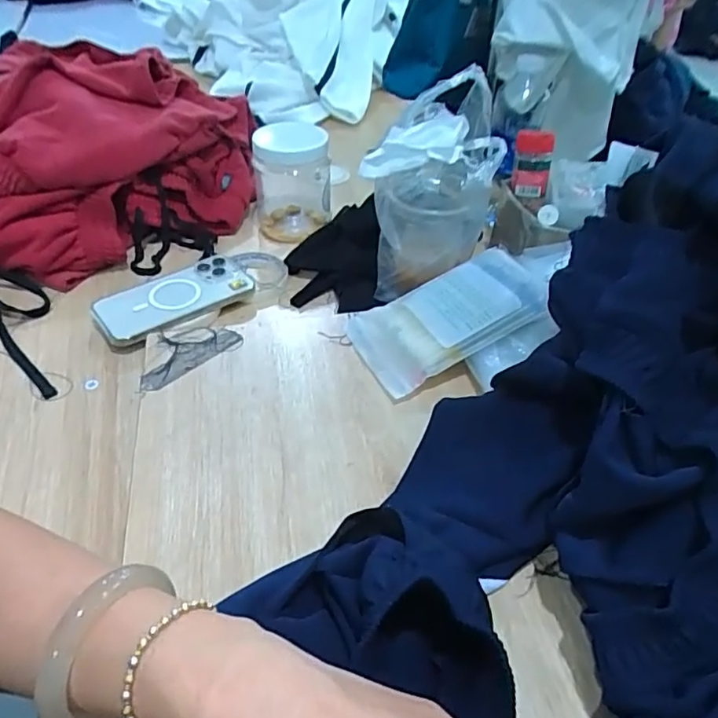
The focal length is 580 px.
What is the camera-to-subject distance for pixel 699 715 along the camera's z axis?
269mm

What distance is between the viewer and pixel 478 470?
1.310ft

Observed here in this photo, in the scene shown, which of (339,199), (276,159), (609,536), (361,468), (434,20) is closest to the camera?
(609,536)

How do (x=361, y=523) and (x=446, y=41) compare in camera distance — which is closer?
(x=361, y=523)

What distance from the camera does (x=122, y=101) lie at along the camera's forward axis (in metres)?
0.70

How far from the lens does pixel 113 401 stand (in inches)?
21.43

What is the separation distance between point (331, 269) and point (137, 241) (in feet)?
0.82

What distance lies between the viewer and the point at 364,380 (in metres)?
0.51

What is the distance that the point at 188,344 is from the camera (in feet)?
1.75

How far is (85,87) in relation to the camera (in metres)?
0.70

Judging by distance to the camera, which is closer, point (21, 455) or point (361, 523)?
point (361, 523)

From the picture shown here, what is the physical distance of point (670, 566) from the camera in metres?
0.30

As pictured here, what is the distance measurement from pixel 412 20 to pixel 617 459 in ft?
2.15

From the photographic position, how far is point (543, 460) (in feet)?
1.26

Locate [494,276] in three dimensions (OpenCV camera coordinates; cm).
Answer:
(12.6, -7.7, 53.9)

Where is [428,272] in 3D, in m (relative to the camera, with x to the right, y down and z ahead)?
(0.071, -0.088, 0.593)

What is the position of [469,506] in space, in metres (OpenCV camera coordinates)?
(0.074, 0.099, 0.387)

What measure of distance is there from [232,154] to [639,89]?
0.54 meters

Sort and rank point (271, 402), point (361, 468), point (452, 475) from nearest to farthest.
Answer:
point (452, 475) → point (361, 468) → point (271, 402)

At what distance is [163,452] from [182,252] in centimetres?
36.0

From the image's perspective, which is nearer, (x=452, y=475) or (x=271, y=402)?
(x=452, y=475)

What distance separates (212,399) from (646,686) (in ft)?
1.18

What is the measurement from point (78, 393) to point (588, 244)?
1.514 ft
